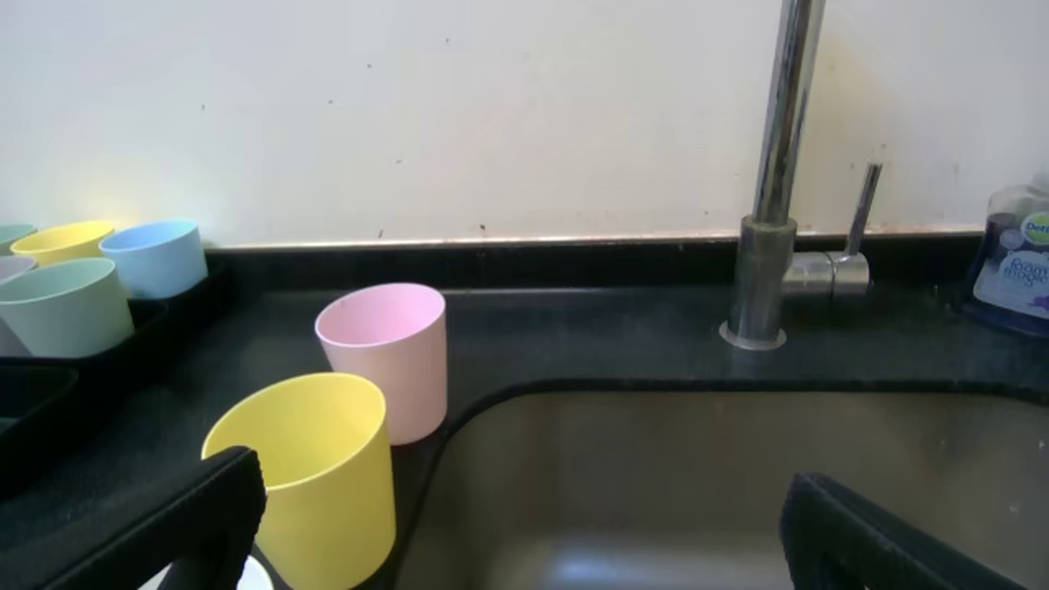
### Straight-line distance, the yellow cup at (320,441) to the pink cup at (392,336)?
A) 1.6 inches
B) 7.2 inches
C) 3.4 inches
C

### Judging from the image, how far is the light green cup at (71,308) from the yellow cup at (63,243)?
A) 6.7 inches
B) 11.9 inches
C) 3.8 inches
A

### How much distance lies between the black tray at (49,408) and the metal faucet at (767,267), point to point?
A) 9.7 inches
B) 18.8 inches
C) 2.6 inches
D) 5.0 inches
B

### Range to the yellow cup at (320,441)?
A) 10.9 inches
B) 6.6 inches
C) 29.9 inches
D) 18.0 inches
A

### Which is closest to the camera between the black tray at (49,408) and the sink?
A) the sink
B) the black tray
B

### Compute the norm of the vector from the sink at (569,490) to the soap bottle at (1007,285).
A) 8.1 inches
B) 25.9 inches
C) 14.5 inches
C

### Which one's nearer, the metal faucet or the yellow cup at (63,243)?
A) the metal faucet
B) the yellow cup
A

